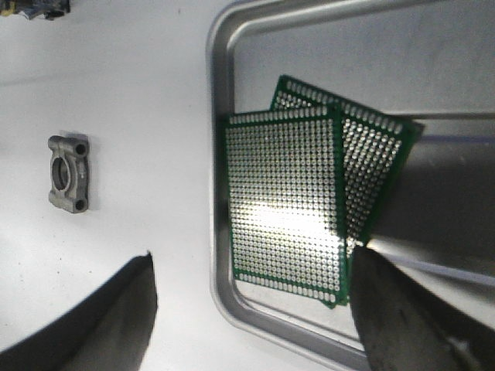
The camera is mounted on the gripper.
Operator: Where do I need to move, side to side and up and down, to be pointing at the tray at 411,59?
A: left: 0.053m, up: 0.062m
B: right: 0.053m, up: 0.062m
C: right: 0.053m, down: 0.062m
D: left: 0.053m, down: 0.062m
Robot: B
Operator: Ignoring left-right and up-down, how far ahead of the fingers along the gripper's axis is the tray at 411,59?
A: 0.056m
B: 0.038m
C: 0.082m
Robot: B
